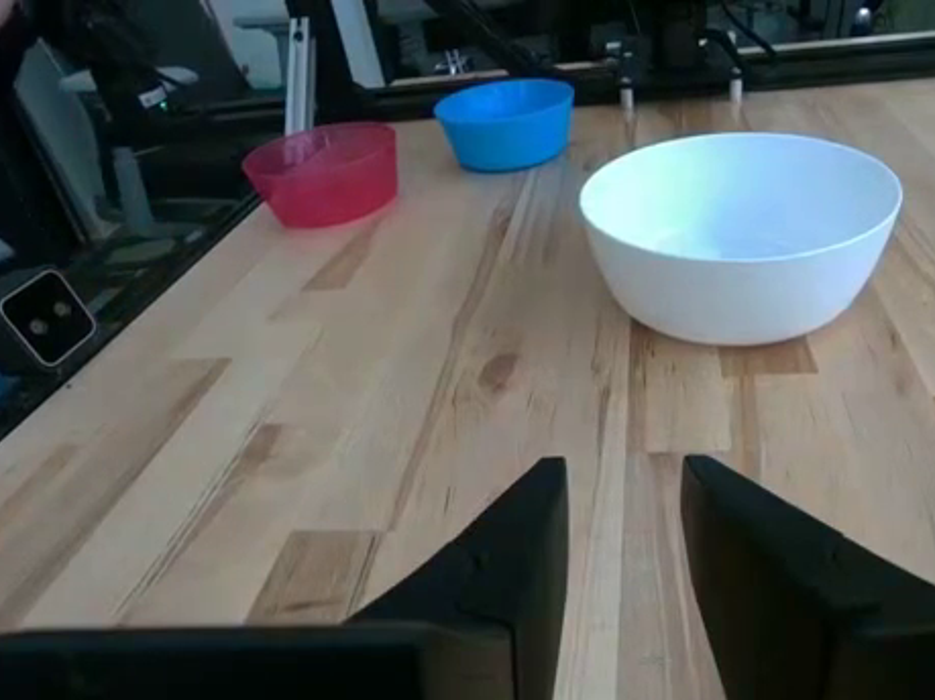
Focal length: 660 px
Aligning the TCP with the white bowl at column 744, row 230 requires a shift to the right.
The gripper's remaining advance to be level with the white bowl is 30.6 cm.
